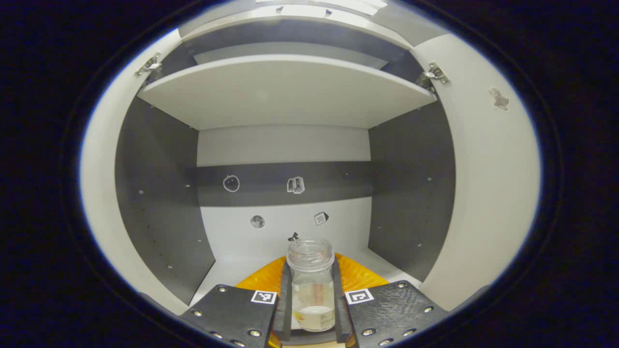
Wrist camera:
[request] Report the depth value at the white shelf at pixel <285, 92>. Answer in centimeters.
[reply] 22.5cm
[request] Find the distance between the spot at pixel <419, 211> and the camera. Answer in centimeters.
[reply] 26.8cm
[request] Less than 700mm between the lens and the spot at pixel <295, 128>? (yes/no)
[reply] yes
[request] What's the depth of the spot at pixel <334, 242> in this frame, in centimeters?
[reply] 43.1cm
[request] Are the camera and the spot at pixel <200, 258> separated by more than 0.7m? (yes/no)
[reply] no
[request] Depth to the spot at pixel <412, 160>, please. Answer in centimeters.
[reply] 29.0cm
